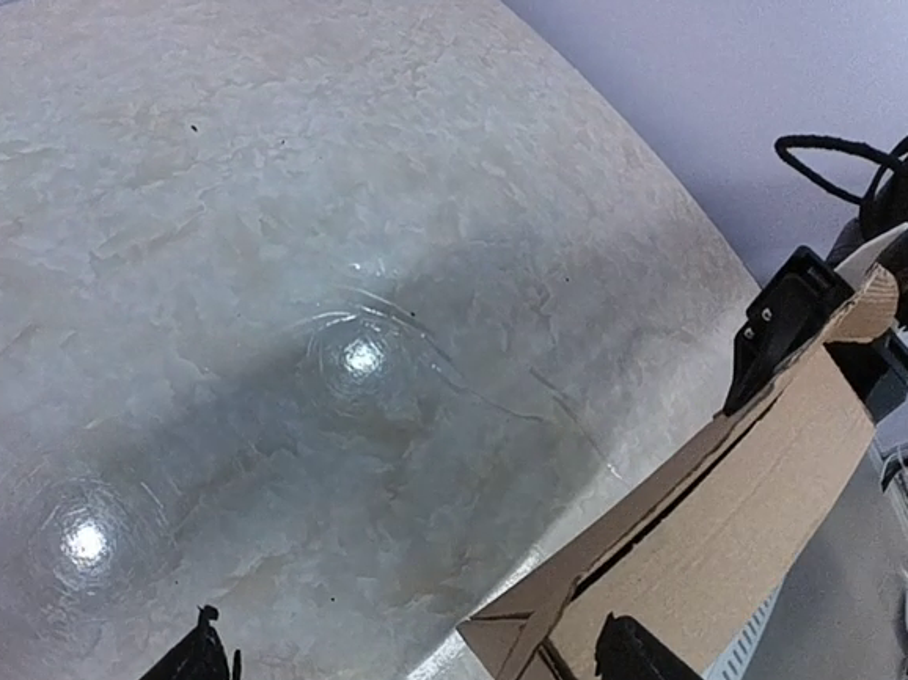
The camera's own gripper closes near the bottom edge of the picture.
How far does the TCP still need to travel forward to reach the level of the cardboard at pixel <696, 545>? No need to be exact. Answer in a sentence.
=> For the fingertips to be even with the cardboard at pixel <696, 545>, the arm must advance 2 inches.
Tell me whether the cardboard at pixel <696, 545> sits left of the fingers. Return a boolean.
=> False
